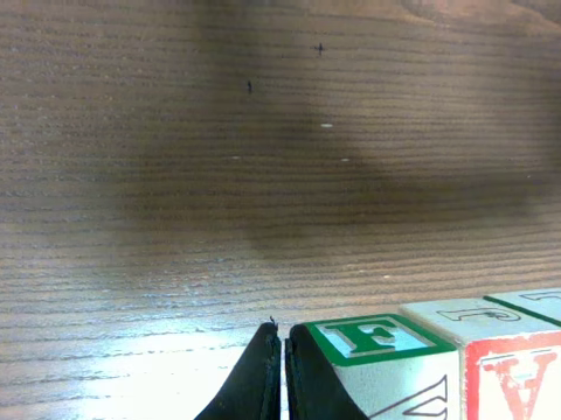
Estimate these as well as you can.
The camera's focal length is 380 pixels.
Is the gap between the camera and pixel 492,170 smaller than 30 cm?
Yes

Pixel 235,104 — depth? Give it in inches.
Approximately 6.3 in

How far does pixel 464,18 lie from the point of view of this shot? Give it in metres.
Approximately 0.189 m

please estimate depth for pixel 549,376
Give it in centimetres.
Approximately 9.0 cm

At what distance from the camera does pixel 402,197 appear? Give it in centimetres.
Approximately 17.9 cm

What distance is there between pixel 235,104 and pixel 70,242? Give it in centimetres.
Approximately 8.5 cm

